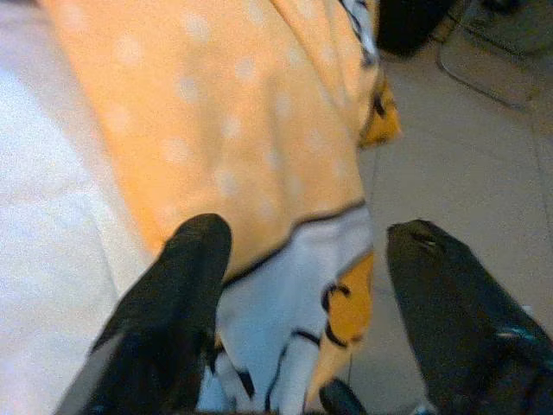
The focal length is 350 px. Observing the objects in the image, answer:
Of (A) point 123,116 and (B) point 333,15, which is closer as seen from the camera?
(A) point 123,116

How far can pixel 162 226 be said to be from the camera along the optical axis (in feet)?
0.477

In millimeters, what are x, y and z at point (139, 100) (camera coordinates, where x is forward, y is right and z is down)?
(145, -58, -44)

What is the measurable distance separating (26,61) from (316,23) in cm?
14.8

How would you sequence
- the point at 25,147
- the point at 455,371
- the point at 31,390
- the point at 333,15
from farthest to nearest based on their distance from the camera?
the point at 333,15 > the point at 25,147 > the point at 31,390 > the point at 455,371

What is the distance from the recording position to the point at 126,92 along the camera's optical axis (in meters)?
0.146

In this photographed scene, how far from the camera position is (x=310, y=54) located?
0.640 feet

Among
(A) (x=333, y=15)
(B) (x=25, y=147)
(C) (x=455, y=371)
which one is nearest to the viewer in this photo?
(C) (x=455, y=371)

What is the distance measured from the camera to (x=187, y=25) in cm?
14.7

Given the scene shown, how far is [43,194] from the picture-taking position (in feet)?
0.490

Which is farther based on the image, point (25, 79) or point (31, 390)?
point (25, 79)

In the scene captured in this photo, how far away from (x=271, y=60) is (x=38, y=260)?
136 millimetres

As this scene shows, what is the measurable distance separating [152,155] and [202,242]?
7.8 centimetres

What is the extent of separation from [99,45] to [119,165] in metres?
0.051

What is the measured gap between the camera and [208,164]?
150mm

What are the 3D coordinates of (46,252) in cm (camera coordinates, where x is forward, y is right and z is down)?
(14.1, -9.5, 1.8)

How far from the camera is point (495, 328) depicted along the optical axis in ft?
0.202

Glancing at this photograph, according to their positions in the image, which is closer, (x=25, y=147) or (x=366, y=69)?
(x=25, y=147)

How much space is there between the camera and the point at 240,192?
161 mm

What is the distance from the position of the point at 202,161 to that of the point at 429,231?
0.312 ft

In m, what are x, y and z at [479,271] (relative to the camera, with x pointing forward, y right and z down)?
(0.073, 0.041, 0.013)

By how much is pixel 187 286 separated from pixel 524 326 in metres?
0.062

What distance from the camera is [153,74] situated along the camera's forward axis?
14.3 centimetres
